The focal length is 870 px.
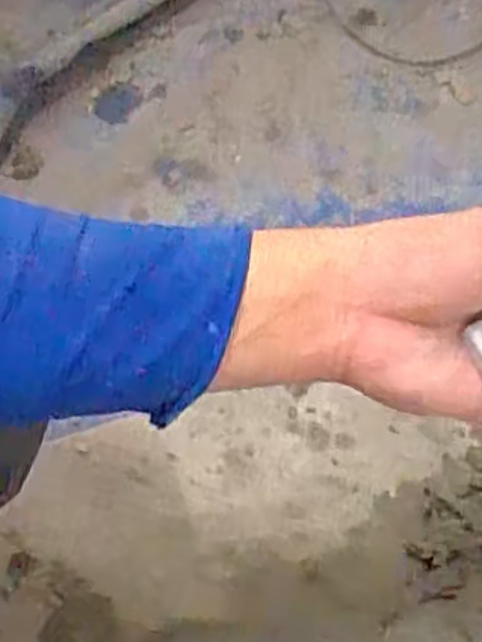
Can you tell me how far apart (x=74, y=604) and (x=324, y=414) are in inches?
8.83

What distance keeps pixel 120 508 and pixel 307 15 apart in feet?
1.681

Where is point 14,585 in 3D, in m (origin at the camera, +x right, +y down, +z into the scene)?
(-0.159, 0.184, 0.646)

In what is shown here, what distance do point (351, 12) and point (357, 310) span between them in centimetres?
61.3

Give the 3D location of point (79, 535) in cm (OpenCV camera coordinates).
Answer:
(-11.8, 15.5, 66.5)

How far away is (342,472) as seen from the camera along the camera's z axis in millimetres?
673

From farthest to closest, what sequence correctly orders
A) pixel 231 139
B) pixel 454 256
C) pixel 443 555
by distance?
pixel 231 139, pixel 443 555, pixel 454 256

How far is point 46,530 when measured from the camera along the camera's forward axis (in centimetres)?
66.3

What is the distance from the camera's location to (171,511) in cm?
67.4

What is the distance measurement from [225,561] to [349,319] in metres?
0.362

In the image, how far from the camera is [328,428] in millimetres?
684

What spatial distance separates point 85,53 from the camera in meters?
0.864

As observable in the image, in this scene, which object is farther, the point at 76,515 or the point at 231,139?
the point at 231,139

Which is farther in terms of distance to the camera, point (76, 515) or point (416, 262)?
point (76, 515)

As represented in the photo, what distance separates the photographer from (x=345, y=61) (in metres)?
0.843

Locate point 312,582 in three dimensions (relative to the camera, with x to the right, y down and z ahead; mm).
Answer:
(51, 183, 644)

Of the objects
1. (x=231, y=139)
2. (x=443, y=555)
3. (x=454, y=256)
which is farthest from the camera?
(x=231, y=139)

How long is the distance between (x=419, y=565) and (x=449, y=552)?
0.080ft

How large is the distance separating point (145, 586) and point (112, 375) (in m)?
0.334

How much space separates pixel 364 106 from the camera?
835mm

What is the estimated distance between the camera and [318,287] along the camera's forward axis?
1.130 ft

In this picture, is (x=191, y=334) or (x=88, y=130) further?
(x=88, y=130)

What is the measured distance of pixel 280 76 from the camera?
2.791 feet
